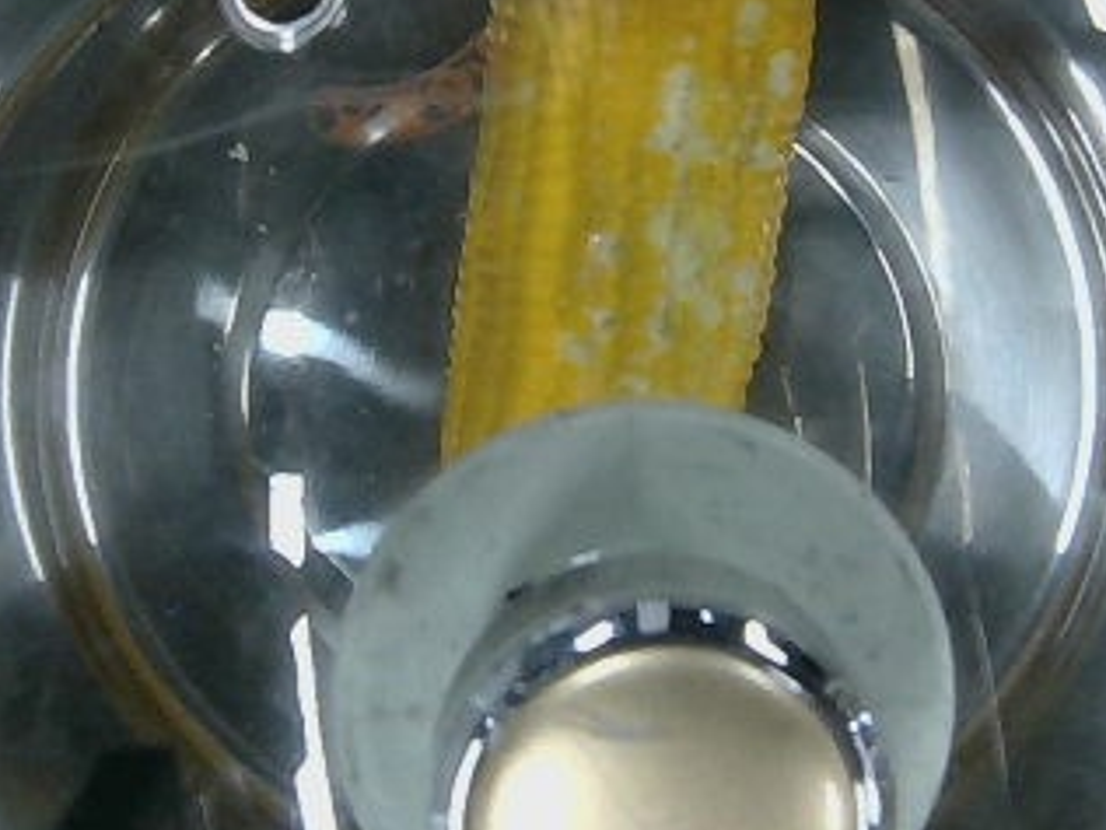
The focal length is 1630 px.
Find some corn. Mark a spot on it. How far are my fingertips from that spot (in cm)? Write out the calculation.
Where the fingertips would meet: pixel (648, 775), depth ≈ 16.0 cm
Corn: pixel (656, 12), depth ≈ 24.6 cm
Ahead = object depth - fingertip depth = 24.6 - 16.0 = 8.6 cm
Right of the fingertips ≈ 0.7 cm
Down from the fingertips ≈ -8.4 cm
Total distance = √(ahead² + right² + down²) = √(8.6² + 0.7² + (-8.4)²) = 12.0 cm
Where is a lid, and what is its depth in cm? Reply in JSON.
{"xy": [1076, 239], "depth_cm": 28.5}
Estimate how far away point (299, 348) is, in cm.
30.9
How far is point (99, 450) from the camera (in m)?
0.291
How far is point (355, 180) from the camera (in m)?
0.304
